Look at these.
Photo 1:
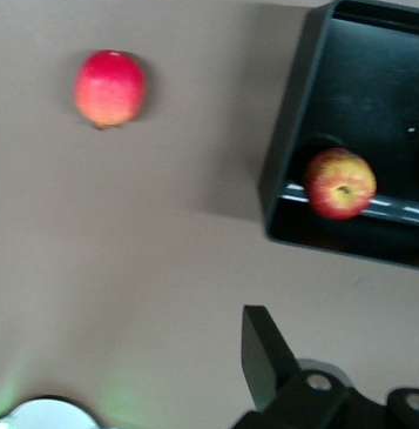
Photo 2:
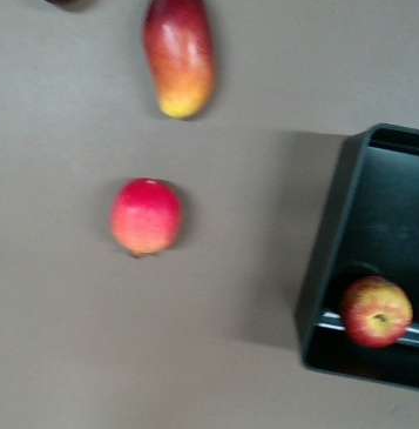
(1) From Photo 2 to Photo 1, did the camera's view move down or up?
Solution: down
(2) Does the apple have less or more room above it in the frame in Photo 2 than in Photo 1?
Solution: more
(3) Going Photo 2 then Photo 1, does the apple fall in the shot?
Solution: no
